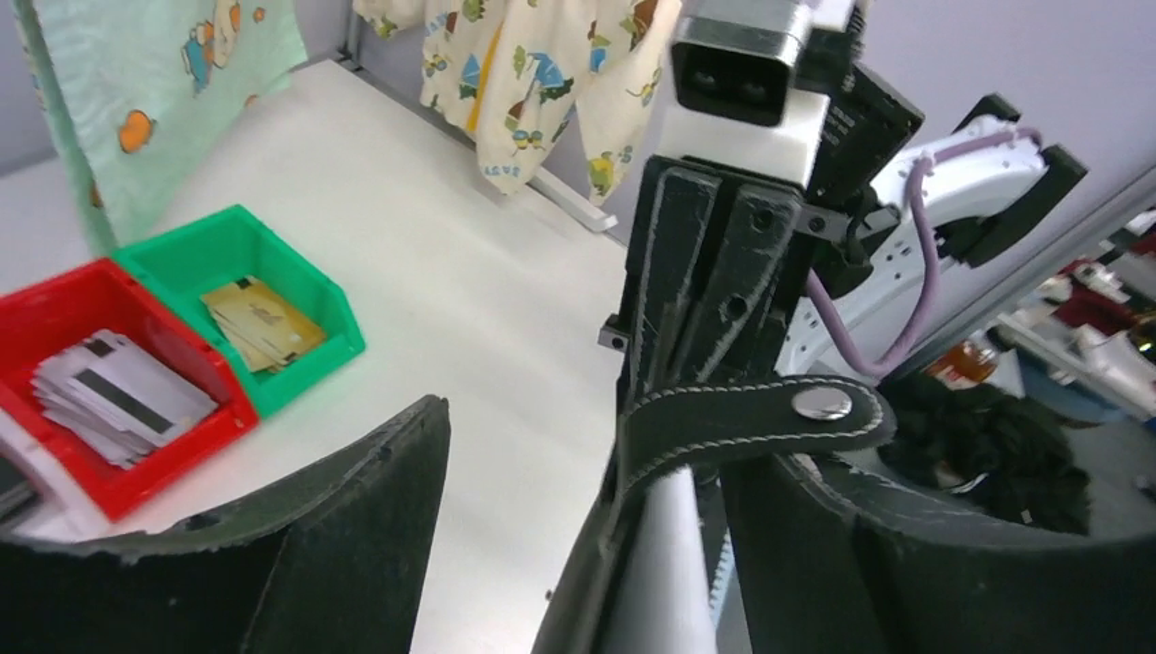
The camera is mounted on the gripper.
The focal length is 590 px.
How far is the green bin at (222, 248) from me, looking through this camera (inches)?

22.2in, roughly.

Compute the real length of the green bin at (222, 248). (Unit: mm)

I make the green bin at (222, 248) about 181mm.

